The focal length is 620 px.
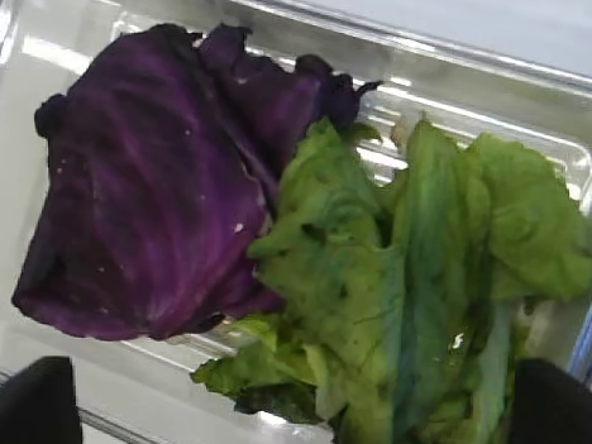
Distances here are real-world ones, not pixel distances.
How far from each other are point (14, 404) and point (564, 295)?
0.445 ft

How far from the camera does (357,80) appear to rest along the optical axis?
0.214 meters

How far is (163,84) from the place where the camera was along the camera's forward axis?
19.3 centimetres

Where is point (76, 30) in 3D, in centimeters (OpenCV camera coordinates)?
(-8.4, -7.3, 24.0)

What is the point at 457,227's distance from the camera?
184mm

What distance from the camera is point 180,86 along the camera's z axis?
0.627ft

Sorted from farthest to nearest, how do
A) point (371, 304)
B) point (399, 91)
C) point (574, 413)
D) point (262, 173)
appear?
1. point (399, 91)
2. point (262, 173)
3. point (371, 304)
4. point (574, 413)

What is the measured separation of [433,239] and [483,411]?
0.177 ft

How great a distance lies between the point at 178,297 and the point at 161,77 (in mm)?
69

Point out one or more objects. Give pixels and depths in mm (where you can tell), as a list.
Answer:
- lettuce [419, 294]: 177 mm
- box [305, 47]

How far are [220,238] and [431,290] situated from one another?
64mm

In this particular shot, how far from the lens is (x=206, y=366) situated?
0.222m

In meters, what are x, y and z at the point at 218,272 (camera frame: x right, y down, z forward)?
(-0.024, 0.015, 0.186)

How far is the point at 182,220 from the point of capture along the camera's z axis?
7.35 inches

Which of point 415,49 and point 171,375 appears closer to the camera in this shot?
point 415,49

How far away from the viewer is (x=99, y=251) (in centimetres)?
20.1

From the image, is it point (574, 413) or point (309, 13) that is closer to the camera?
point (574, 413)

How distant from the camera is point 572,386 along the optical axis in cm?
10.2
